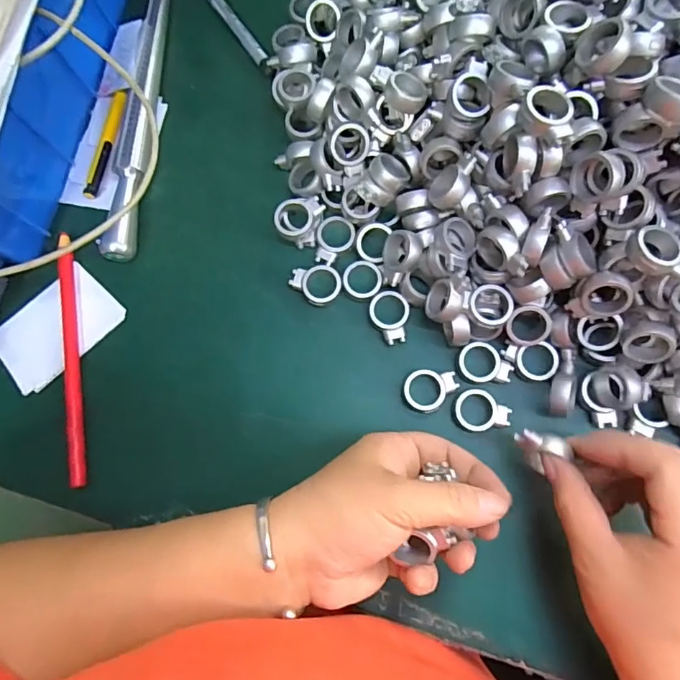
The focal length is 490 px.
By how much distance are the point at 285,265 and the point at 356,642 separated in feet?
0.734

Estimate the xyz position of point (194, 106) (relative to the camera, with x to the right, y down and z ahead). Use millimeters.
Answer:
(-107, -172, 360)

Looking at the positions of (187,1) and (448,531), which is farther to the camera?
(187,1)

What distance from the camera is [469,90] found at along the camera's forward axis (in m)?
0.296

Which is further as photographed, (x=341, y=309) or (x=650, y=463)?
(x=341, y=309)

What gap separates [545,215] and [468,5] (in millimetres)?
129

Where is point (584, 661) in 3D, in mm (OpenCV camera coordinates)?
(137, 180, 274)

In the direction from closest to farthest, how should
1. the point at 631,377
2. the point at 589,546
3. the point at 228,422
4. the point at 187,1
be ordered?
the point at 589,546, the point at 631,377, the point at 228,422, the point at 187,1

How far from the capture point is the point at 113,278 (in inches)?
13.31

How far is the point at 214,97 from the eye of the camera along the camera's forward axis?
0.363 m

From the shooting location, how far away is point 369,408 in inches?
12.40

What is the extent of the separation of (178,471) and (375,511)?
0.151m

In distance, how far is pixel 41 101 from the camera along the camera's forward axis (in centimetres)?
30.6

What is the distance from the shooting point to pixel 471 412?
0.305 meters

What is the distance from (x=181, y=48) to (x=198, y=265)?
17.6 cm

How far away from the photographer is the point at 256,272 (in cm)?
33.2

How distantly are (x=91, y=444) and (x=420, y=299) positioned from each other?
23.3 cm

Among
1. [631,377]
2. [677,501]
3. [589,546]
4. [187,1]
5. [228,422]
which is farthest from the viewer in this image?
[187,1]

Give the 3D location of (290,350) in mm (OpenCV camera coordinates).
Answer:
(-33, 7, 320)

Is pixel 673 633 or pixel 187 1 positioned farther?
pixel 187 1

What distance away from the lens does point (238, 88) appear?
0.364m

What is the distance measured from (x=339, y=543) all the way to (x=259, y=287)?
17.7 cm

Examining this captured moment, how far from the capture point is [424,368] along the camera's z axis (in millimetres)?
312
